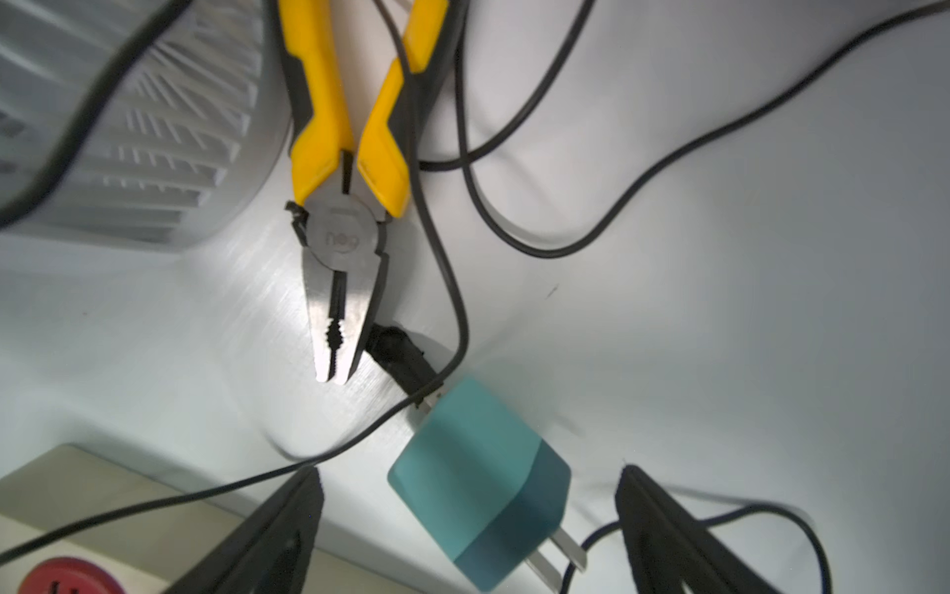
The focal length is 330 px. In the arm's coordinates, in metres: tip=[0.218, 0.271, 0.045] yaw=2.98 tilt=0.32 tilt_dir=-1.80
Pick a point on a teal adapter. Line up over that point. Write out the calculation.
Teal adapter: at (481, 494)
Where the gripper would land: (469, 478)
Gap right in the image ≈ 0.004 m
Gap up in the image ≈ -0.004 m
Image right, in the arm's axes = (cos(yaw), sin(yaw)) = (cos(2.98), sin(2.98)) = (-0.987, 0.161)
Image up, in the arm's axes = (-sin(yaw), cos(yaw)) = (-0.161, -0.987)
Move = gap right · image right + gap up · image up = 0.004 · (-0.987, 0.161) + (-0.004) · (-0.161, -0.987) = (-0.003, 0.005) m
Target = tip + move = (0.218, 0.271) + (-0.003, 0.005) = (0.215, 0.276) m
Distance to move = √((-0.003)² + 0.005²) = 0.006 m
Already lined up (within 0.02 m)? 0.006 < 0.02, so yes
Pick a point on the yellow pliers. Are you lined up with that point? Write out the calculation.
Yellow pliers: at (339, 287)
Where the gripper would land: (469, 478)
Gap right in the image ≈ -0.041 m
Gap up in the image ≈ 0.050 m
Image right, in the arm's axes = (cos(yaw), sin(yaw)) = (cos(2.98), sin(2.98)) = (-0.987, 0.161)
Image up, in the arm's axes = (-sin(yaw), cos(yaw)) = (-0.161, -0.987)
Move = gap right · image right + gap up · image up = -0.041 · (-0.987, 0.161) + 0.050 · (-0.161, -0.987) = (0.032, -0.056) m
Target = tip + move = (0.218, 0.271) + (0.032, -0.056) = (0.250, 0.215) m
Distance to move = √(0.032² + (-0.056)²) = 0.064 m
Lined up (within 0.02 m)? 0.064 ≥ 0.02, so no
